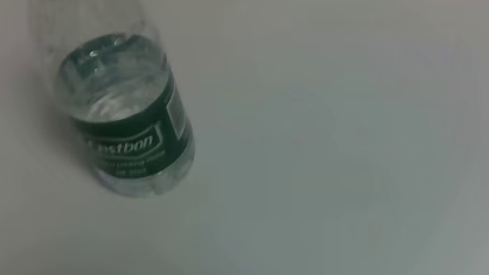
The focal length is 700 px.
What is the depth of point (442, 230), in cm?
38.9
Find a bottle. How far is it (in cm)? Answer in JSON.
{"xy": [97, 44], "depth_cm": 32.5}
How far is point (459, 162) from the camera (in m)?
0.412
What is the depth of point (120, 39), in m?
0.330
